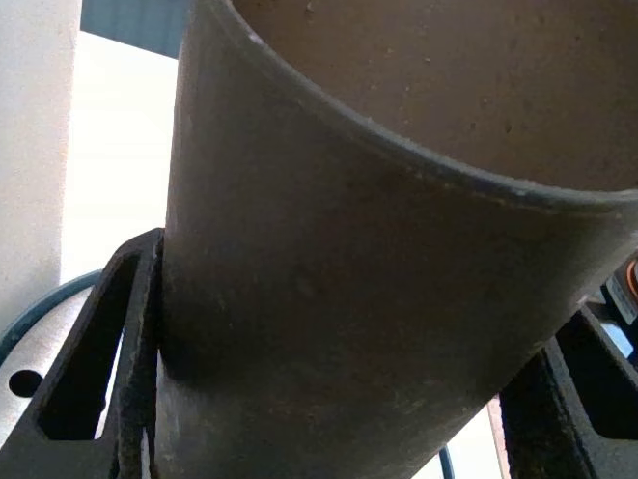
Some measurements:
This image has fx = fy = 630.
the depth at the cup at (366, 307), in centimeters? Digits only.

8.4

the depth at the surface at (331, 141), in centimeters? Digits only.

6.9

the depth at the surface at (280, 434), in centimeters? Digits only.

11.2

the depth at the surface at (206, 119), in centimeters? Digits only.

8.4

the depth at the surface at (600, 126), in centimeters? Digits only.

12.2

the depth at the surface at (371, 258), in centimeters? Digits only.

7.8

